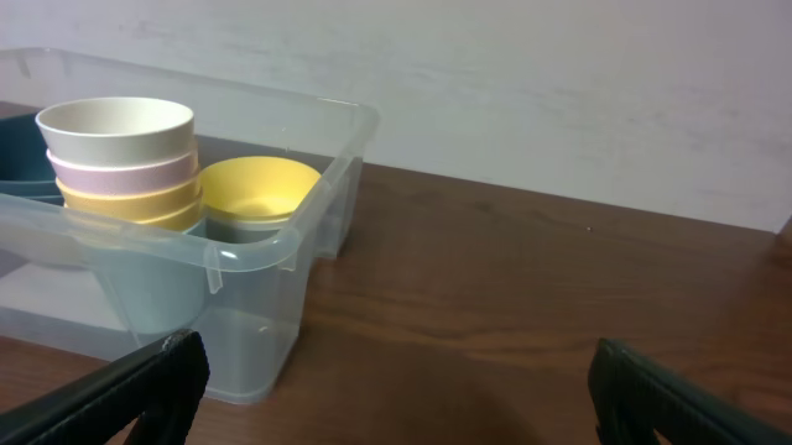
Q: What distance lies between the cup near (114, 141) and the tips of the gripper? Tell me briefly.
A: The cup near (114, 141) is located 183 millimetres from the end effector's fingertips.
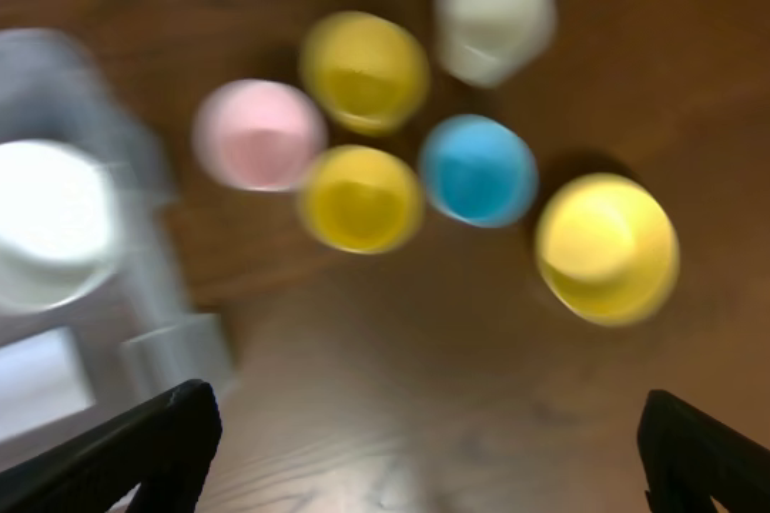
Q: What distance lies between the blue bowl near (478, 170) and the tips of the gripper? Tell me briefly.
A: The blue bowl near (478, 170) is located 287 millimetres from the end effector's fingertips.
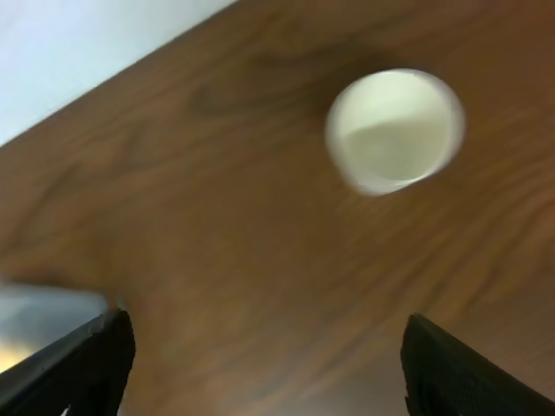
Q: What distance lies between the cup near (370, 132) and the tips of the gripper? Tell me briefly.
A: The cup near (370, 132) is located 253 millimetres from the end effector's fingertips.
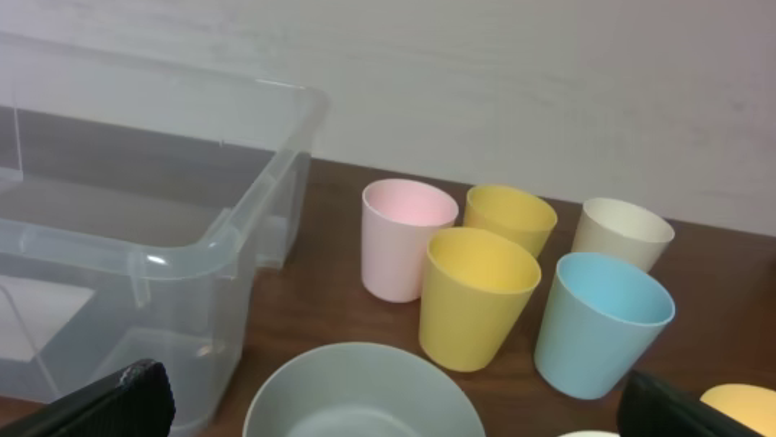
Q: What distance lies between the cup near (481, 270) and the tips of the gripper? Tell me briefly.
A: The cup near (481, 270) is located 257 millimetres from the end effector's fingertips.
